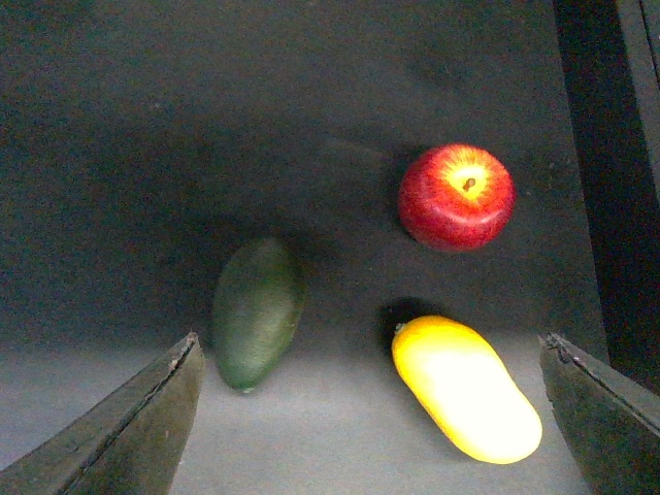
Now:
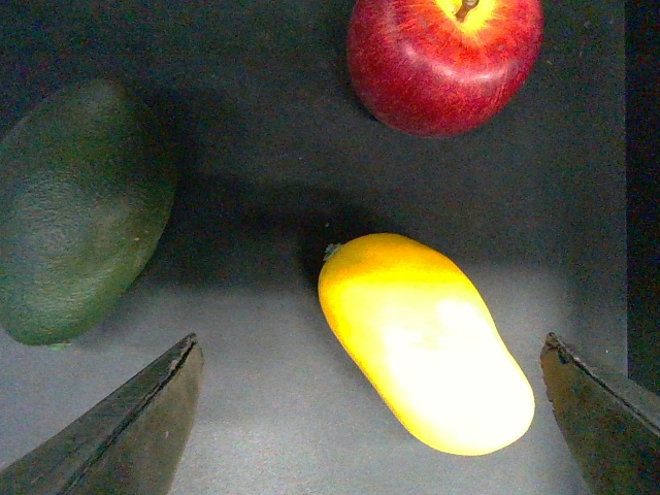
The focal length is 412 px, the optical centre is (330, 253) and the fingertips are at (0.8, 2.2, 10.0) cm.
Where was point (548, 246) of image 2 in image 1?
[542, 318]
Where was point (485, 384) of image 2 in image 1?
[504, 409]
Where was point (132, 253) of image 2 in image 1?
[290, 333]
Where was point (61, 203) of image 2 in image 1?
[256, 306]
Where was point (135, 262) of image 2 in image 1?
[289, 339]
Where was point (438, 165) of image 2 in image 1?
[462, 270]
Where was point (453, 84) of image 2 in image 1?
[466, 227]
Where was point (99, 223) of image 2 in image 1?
[277, 316]
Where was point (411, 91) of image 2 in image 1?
[442, 231]
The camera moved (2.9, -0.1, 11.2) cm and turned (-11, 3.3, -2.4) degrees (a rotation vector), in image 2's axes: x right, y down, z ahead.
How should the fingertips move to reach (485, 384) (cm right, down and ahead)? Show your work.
Same point in image 1: (504, 409)
Lens distortion: small
With the camera's turn undone = (504, 409) rotated by (11, -3.3, 2.4) degrees = (464, 327)
Shift in y = 327 - 384 = -57 px
Pixels from centre = 327 - 253 = 74 px
Depth = (focal length * move down - pixels from centre * move ahead) / shift = (412 * (-0.1) - 74 * 11.2) / (-57) = (-41.2 - 828.8) / (-57) = -870 / (-57) = 15.3 cm
Right of the camera = (x - centre x) * depth / focal length = (485 - 330) * 15.3 / 412 = 5.8 cm
Down from the camera = (y - centre y) * depth / focal length = (384 - 253) * 15.3 / 412 = 4.9 cm
From the fingertips = (right, down, depth) - fingertips = (5.8, 4.9, 15.3) - (0.8, 2.2, 10.0) = (5.0, 2.7, 5.3) cm
Would closing now pinch that exact spot? no
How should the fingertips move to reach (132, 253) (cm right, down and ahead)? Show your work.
Same point in image 1: (290, 333)
Lens distortion: small
With the camera's turn undone = (290, 333) rotated by (11, -3.3, 2.4) degrees = (265, 251)
Shift in x = 265 - 132 = 133 px
Pixels from centre = 265 - 330 = -65 px
Depth = (focal length * move right - pixels from centre * move ahead) / shift = (412 * 2.9 - (-65) * 11.2) / 133 = (1194.8 - (-728)) / 133 = 1922.8 / 133 = 14.5 cm
Right of the camera = (x - centre x) * depth / focal length = (132 - 330) * 14.5 / 412 = -7.0 cm
Down from the camera = (y - centre y) * depth / focal length = (253 - 253) * 14.5 / 412 = 0.0 cm
From the fingertips = (right, down, depth) - fingertips = (-7.0, 0.0, 14.5) - (0.8, 2.2, 10.0) = (-7.8, -2.2, 4.5) cm
Would closing now pinch that exact spot? no
